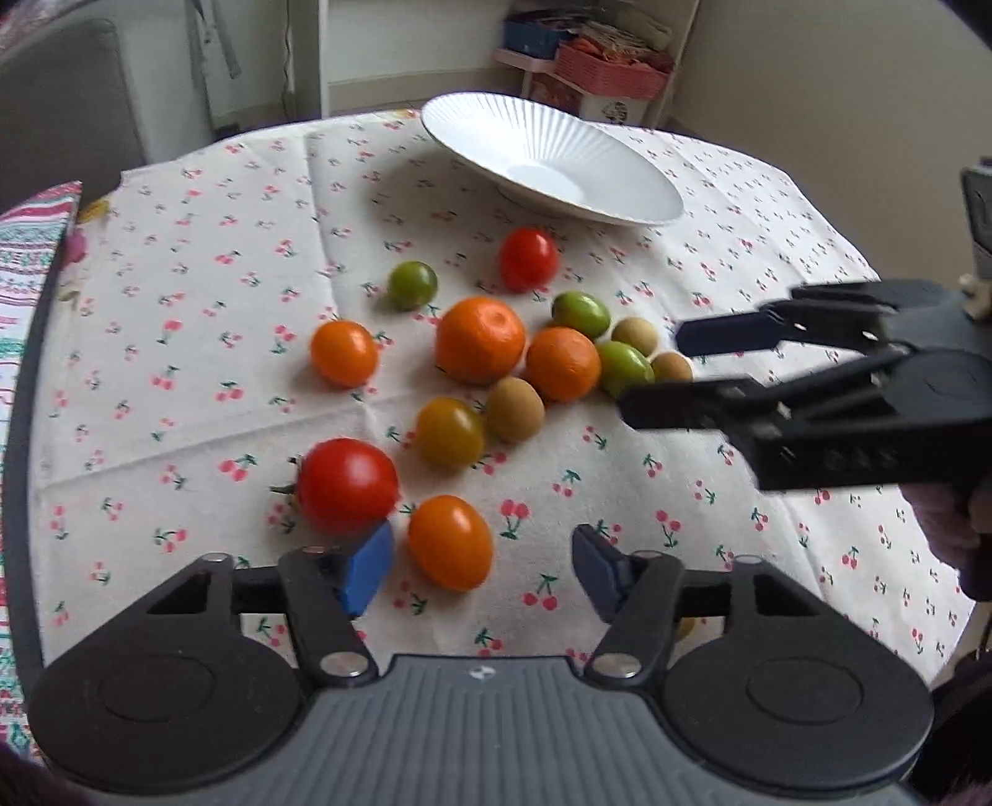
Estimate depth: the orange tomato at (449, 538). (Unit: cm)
The orange tomato at (449, 538) sits about 15.9 cm away.
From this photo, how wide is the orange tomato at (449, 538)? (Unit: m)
About 0.035 m across.
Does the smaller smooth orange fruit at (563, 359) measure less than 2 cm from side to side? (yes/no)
no
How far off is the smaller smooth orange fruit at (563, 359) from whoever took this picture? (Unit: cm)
Maybe 20.9 cm.
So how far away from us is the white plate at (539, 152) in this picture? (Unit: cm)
The white plate at (539, 152) sits about 34.6 cm away.
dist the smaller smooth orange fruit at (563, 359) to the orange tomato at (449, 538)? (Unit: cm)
The distance is about 9.8 cm.
